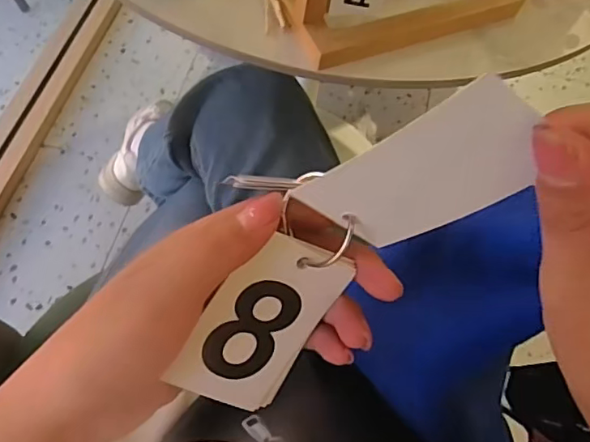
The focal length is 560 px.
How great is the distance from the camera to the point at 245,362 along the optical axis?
0.222 m

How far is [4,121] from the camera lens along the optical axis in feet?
3.871

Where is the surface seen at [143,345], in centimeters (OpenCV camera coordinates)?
(-5.1, 4.2, 18.4)

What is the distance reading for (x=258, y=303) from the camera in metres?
0.213

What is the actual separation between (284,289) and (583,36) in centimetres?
43.9

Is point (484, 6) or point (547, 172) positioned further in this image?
point (484, 6)

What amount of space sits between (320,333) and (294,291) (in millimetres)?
23

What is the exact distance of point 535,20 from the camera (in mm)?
516

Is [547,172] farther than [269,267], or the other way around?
[269,267]

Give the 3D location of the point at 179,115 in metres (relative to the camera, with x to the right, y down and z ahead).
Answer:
(-0.120, -0.109, 0.570)

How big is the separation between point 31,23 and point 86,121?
398 millimetres

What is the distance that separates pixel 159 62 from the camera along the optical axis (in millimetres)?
1400

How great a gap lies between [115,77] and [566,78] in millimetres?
1179

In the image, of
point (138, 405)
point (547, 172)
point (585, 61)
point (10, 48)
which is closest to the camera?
point (547, 172)

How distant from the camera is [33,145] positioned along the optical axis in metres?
1.191

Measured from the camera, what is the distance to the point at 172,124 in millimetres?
571

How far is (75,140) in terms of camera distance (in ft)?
4.050

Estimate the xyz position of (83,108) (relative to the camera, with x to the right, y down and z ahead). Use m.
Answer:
(-0.506, -0.269, 1.304)

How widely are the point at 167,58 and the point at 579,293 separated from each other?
4.521ft

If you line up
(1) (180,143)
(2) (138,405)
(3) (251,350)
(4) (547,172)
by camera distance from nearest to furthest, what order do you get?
(4) (547,172), (2) (138,405), (3) (251,350), (1) (180,143)

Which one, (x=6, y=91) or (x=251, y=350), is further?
(x=6, y=91)

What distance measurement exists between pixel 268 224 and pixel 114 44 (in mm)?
1363

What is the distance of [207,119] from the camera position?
1.884 ft
